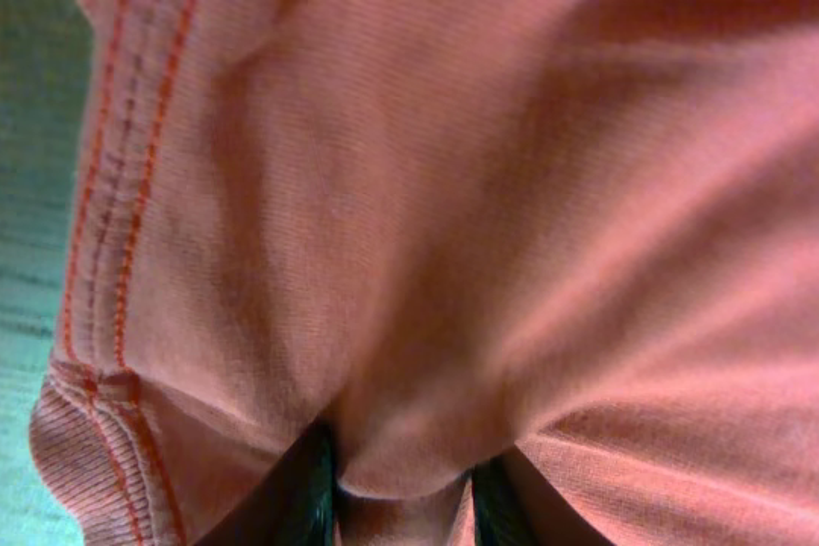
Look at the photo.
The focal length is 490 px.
Do we move right or left to line up with the cloth near (490, 226)?

right

up or down in the picture so the gripper points at the cloth near (490, 226)

up

